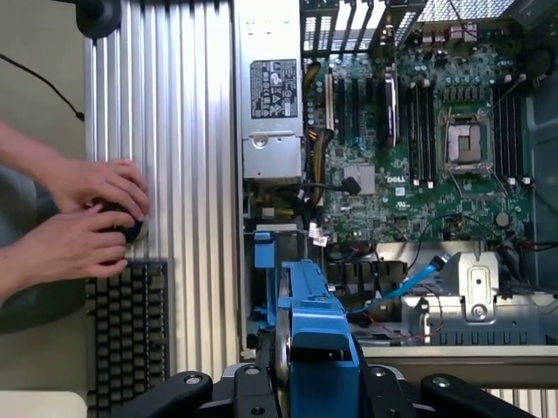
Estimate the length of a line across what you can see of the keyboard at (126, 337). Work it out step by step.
Actual size ≈ 10.8 cm
Edge pixels: (94, 338), (166, 337)
Apparent size = √((166 − 94)² + (338 − 337)²) = 72 px
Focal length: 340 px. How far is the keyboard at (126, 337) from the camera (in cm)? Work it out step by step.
Depth = focal length × actual size ÷ apparent size = 340 × 10.8 ÷ 72 = 51.0 cm
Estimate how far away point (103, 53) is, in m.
0.563
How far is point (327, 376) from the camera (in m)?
0.099
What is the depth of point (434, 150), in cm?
50.4
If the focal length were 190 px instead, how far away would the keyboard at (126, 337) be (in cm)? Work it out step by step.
Depth = focal length × actual size ÷ apparent size = 190 × 10.8 ÷ 72 = 28.5 cm
